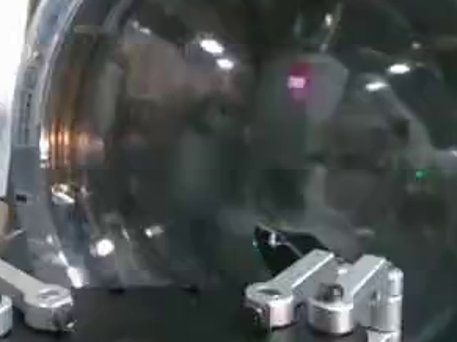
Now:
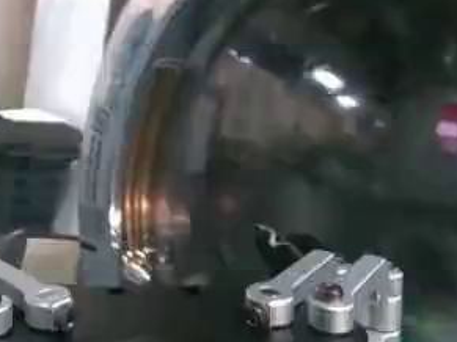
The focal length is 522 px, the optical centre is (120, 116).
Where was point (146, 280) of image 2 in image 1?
[67, 207]
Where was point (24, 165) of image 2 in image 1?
out of view
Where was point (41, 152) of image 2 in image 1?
out of view
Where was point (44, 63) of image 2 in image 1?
out of view
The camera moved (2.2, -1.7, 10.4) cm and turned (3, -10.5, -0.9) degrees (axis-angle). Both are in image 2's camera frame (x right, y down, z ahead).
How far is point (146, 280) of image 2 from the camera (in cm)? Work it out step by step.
Same point in image 1: (67, 207)
Lens distortion: small
With the camera's turn undone = (67, 207) rotated by (-3, 10.5, 0.9) degrees = (161, 235)
Disparity in y = 235 - 280 = -45 px
Pixels from centre = 235 - 116 = 119 px
Depth = (focal length · move down - pixels from centre · move ahead) / disparity = (522 · (-1.7) - 119 · 10.4) / (-45) = (-887.4 - 1237.6) / (-45) = -2125 / (-45) = 47.2 cm
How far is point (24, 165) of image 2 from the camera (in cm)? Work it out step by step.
Same point in image 1: out of view, so can't triangulate
Depth by eye ≈ 178.6 cm
